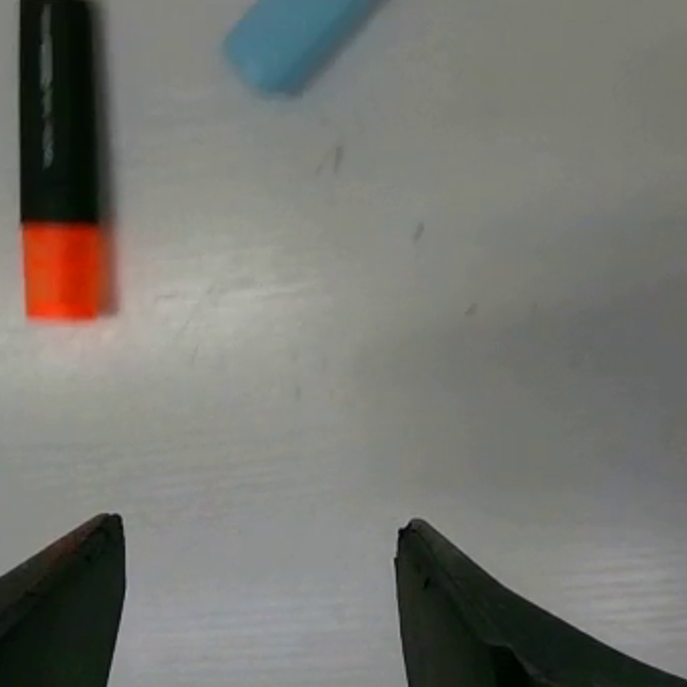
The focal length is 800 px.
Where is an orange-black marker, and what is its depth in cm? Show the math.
Pixel: (65, 257)
Endpoints: (20, 158), (99, 156)
Span in pixels = sqrt((99 - 20)^2 + (158 - 156)^2) = 79 px
True span ≈ 2.5 cm
Distance = focal length * true span / span in pixels = 800 * 2.5 / 79 = 25.3 cm
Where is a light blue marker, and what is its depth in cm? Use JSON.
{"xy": [322, 1], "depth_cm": 22.9}
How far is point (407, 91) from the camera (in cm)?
24.6
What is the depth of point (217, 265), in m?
0.271
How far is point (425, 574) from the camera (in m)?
0.118
